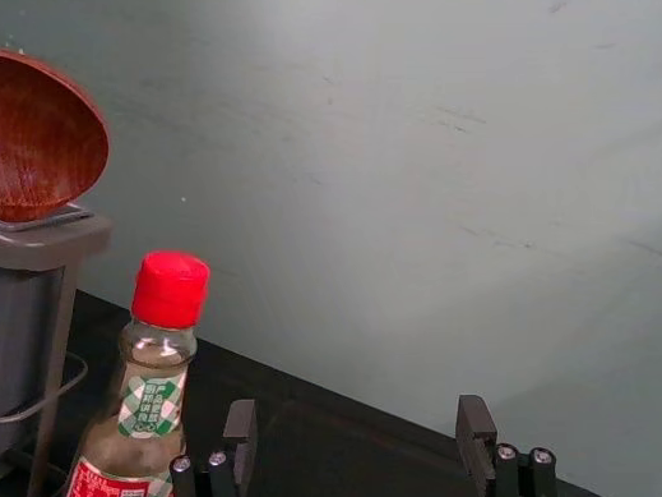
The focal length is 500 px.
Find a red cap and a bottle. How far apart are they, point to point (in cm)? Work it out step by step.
Red cap: at (174, 279), depth ≈ 21.4 cm
Bottle: at (120, 486), depth ≈ 21.8 cm
Difference in the image plane ≈ 9.4 cm
Depth difference = 21.8 - 21.4 = 0.4 cm
Total distance = √(difference in the image plane² + depth difference²) = √(9.4² + 0.4²) = 9.4 cm
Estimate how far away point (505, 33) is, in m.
0.648
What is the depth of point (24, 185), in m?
0.202
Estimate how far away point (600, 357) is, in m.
0.703
